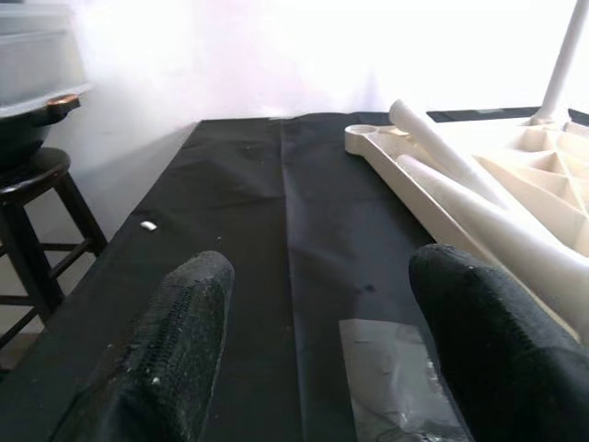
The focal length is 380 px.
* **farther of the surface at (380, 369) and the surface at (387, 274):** The surface at (387, 274).
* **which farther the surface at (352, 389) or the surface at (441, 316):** The surface at (352, 389).
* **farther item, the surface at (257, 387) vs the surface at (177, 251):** The surface at (177, 251).
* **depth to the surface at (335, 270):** 31.9 centimeters.
